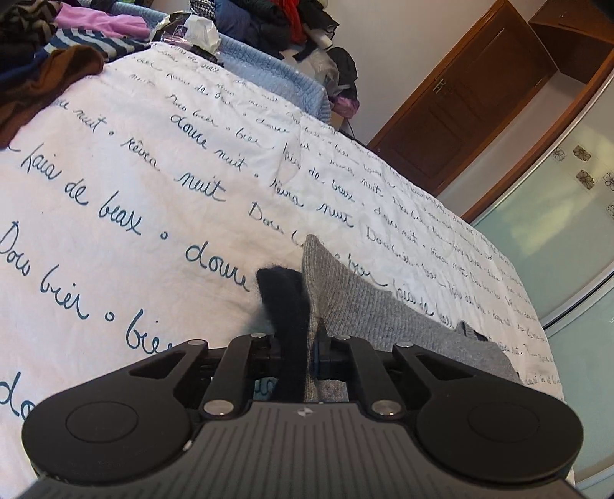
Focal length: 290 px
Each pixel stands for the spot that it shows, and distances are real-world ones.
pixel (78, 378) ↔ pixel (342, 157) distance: 44.3 centimetres.
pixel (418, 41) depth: 162.0 centimetres.
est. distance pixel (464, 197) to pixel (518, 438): 274.8 centimetres.
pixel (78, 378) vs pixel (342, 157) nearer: Pixel (78, 378).
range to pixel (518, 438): 3.9 centimetres.
